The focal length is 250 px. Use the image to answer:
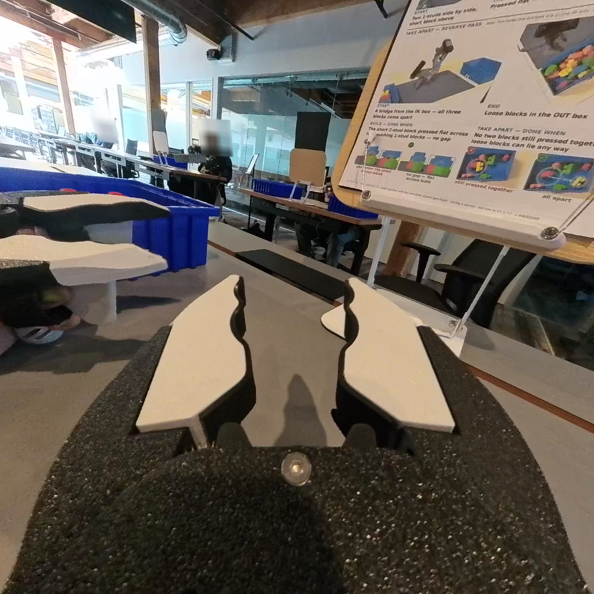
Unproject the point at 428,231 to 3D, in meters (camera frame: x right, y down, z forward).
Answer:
(1.751, -0.868, 3.308)

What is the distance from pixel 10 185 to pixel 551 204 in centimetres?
72.1

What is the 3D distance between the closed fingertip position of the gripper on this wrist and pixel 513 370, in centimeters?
34.7

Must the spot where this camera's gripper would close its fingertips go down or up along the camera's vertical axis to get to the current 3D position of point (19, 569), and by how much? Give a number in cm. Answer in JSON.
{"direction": "down", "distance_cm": 5.4}

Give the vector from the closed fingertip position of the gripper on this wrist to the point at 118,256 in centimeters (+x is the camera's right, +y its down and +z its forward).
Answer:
(-10.6, -1.5, 0.7)

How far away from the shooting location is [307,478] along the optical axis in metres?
0.048

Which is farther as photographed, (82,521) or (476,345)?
(476,345)

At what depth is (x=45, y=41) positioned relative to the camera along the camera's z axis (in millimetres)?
4518

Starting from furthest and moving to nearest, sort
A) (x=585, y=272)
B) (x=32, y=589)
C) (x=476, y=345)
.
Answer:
1. (x=585, y=272)
2. (x=476, y=345)
3. (x=32, y=589)

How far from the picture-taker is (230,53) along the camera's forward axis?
463.2 centimetres

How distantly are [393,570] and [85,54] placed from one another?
8091 millimetres

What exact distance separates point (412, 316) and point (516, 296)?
3.703m

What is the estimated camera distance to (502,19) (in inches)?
10.74

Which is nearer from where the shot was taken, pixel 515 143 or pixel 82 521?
pixel 82 521

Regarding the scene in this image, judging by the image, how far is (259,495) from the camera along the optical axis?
45mm

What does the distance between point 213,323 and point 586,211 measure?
13.59 inches

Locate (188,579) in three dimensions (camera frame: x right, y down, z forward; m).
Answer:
(-0.016, 0.041, 0.036)

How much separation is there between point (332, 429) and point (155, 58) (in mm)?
6085

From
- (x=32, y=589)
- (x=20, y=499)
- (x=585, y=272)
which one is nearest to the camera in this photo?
(x=32, y=589)

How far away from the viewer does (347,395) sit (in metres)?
0.070

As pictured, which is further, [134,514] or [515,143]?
[515,143]

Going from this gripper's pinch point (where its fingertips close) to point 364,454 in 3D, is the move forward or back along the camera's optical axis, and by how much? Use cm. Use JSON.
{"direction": "back", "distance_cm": 9.2}

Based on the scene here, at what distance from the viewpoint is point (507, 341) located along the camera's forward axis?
39.7cm

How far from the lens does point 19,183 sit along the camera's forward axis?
39.7 centimetres

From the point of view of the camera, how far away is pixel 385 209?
0.330 m

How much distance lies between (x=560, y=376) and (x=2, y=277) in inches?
21.57

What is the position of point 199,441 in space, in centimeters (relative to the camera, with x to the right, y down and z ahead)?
(-2.5, 3.7, 6.3)
